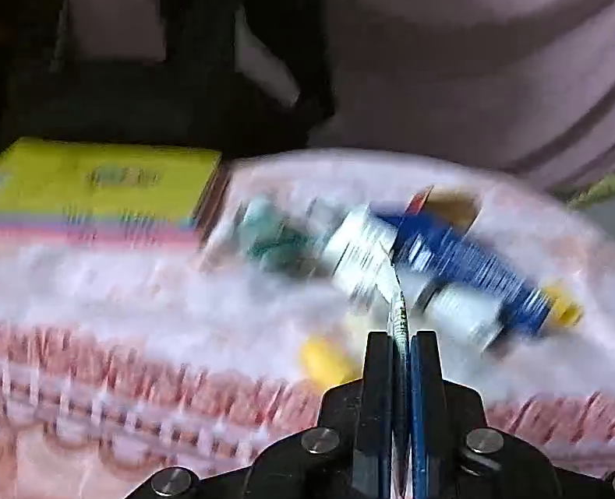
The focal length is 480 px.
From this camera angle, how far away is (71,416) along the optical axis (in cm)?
16.1

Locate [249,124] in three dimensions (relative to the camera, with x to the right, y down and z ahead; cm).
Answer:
(-7.6, -15.7, 59.2)

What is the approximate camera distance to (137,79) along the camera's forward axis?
72.6 cm

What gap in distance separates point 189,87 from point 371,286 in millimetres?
356

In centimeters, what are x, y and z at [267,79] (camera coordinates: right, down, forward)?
(-9.0, -34.9, 94.9)

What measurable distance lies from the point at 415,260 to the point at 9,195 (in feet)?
0.924

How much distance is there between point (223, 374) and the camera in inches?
7.50

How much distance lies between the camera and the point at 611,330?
24.2 centimetres

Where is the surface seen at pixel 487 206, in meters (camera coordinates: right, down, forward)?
(0.142, -0.034, 0.360)

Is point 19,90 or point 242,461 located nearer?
point 242,461

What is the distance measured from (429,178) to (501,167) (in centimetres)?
85.5

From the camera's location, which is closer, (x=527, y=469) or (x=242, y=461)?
(x=527, y=469)

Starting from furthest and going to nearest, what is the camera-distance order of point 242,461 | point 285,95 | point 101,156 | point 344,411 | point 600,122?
point 600,122, point 285,95, point 101,156, point 242,461, point 344,411

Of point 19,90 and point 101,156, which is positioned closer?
point 101,156

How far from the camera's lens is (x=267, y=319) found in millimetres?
225

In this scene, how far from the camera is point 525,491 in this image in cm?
6.1

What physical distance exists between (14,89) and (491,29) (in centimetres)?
118.9

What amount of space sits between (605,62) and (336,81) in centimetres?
69.1

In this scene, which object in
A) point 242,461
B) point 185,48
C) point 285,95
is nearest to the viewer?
point 242,461

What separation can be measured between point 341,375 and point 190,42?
0.412 meters

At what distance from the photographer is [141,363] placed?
7.48 inches

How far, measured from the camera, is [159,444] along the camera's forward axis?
0.522 feet

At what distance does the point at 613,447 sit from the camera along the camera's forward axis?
0.158 m
